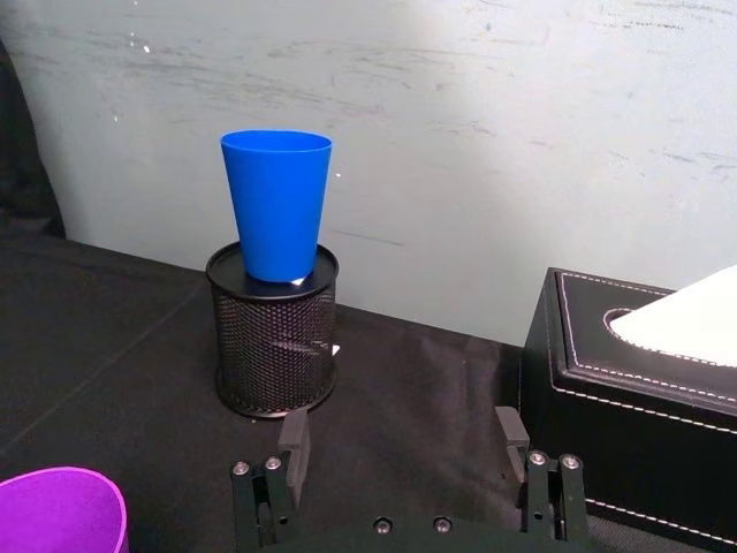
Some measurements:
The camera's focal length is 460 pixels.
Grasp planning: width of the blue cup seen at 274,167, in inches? Approx. 1.9 inches.
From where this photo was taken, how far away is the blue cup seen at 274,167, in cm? Approx. 23.5 centimetres.
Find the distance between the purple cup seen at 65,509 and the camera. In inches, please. Approx. 8.4 inches.
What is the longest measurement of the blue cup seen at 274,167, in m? Approx. 0.094 metres.
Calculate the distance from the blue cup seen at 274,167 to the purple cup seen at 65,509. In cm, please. Approx. 19.4 centimetres.
